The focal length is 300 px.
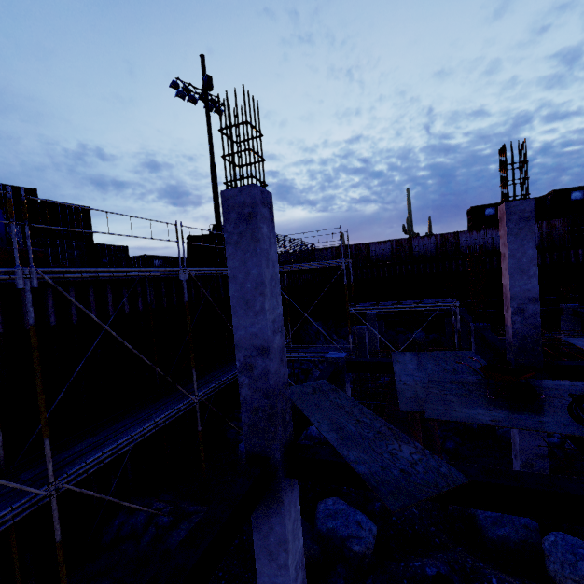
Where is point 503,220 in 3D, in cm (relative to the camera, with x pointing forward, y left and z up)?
(764, -545, 184)

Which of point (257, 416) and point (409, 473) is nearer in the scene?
point (409, 473)

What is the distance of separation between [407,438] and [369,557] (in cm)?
395

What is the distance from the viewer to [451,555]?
682 cm

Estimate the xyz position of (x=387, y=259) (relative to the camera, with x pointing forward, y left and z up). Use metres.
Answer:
(29.55, -9.50, 3.19)

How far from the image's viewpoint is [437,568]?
630cm

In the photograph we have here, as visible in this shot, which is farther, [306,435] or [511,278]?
[306,435]

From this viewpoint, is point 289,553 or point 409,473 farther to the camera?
point 289,553

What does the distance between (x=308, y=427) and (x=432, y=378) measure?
21.4 ft

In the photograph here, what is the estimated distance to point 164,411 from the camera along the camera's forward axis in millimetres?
8335

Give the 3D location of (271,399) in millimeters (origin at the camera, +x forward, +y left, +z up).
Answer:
(4540, 305, -1635)

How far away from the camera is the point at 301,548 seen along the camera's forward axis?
5.14 m

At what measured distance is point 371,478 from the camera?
3914 mm

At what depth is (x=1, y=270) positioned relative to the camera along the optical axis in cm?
499

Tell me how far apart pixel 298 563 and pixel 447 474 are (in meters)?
3.08

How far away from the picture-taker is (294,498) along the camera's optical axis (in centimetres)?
498

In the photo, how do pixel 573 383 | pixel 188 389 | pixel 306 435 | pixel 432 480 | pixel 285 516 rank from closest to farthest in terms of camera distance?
pixel 432 480
pixel 285 516
pixel 573 383
pixel 188 389
pixel 306 435

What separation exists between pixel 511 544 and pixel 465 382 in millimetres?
4821

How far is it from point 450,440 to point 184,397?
11.1m

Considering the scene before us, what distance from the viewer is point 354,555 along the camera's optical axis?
6523 mm

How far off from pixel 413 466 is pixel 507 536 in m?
6.49

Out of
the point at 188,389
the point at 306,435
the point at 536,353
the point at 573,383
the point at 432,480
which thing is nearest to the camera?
the point at 432,480

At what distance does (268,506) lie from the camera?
15.4 feet
